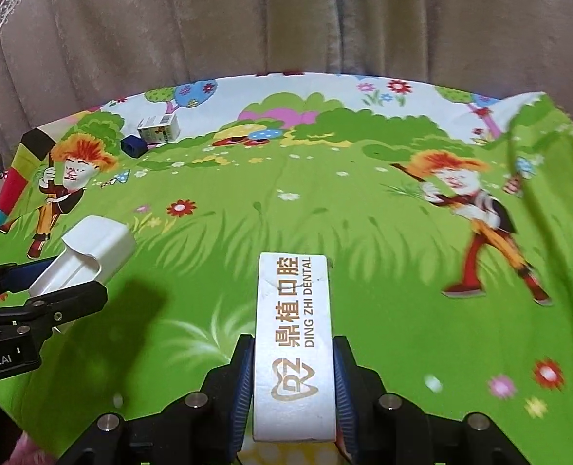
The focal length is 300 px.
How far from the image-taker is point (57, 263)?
6.59 inches

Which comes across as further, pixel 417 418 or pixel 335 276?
pixel 335 276

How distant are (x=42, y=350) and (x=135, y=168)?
1.036ft

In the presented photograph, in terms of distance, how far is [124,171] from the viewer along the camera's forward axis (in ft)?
1.39

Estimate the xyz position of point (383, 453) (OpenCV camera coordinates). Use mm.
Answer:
(25, 55, 58)

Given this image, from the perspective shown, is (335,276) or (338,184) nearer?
(335,276)

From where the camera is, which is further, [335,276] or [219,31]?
[219,31]

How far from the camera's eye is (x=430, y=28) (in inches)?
15.44

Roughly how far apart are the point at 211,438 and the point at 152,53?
70.7cm

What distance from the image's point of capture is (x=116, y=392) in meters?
0.18

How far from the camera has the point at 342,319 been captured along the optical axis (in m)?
0.21

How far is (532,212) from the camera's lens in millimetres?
258

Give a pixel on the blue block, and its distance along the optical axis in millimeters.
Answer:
[132, 144], 474 millimeters

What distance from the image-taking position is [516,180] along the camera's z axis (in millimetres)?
299

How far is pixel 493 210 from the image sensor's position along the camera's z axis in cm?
28.5

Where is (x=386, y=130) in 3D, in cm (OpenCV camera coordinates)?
(15.7, -16.6, 44.2)

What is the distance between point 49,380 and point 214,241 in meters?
0.21

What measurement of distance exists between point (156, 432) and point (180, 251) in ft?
0.79

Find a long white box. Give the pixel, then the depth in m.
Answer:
(293, 343), 0.106 m
